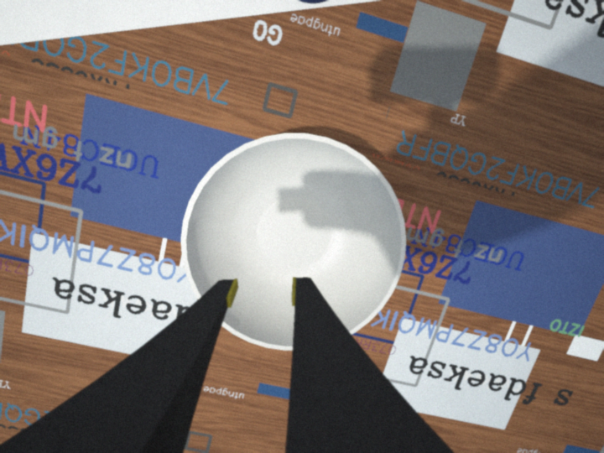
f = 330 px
Prompt: What's the vertical misalignment between the gripper heading and the surface at x=380, y=337, seen in the wrist cam?
[A] 5 inches up
[B] 5 inches down
Response: [B] 5 inches down

Prompt: Can you tell me how I should move the hand, sideways, vertically and forward or back, to get to the surface at x=564, y=128?
[A] 9 inches right; 2 inches down; 6 inches forward
[B] 9 inches left; 2 inches down; 6 inches forward
[C] 9 inches left; 2 inches up; 6 inches forward
[D] 9 inches right; 2 inches up; 6 inches forward
Response: [D] 9 inches right; 2 inches up; 6 inches forward

Prompt: How far in the gripper's pointing direction does the bowl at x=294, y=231 lie beyond the fingertips?
[A] 7 inches
[B] 11 inches
[C] 15 inches
[D] 5 inches
Response: [D] 5 inches

